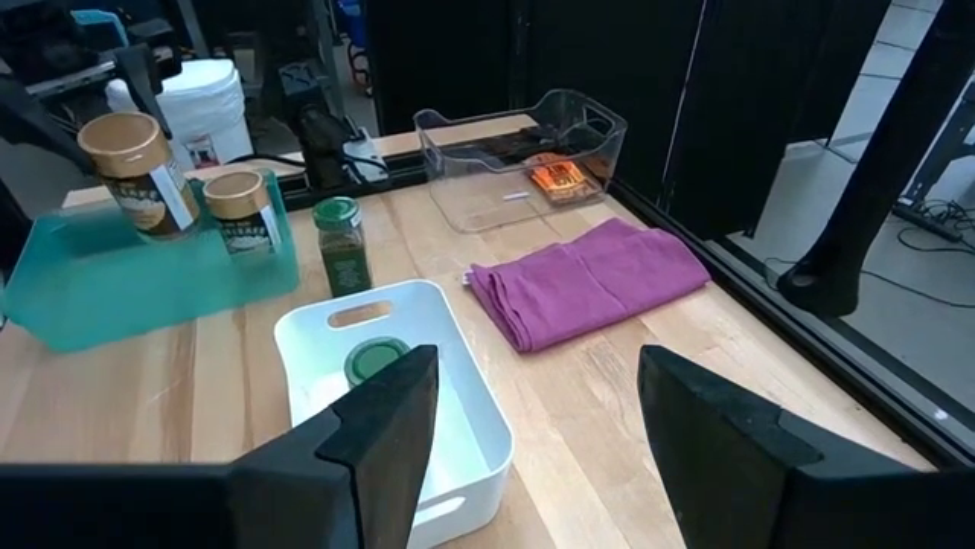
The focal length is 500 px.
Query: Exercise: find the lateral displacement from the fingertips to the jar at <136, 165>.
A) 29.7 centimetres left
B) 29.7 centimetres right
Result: A)
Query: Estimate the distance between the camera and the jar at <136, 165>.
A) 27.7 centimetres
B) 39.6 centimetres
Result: B)
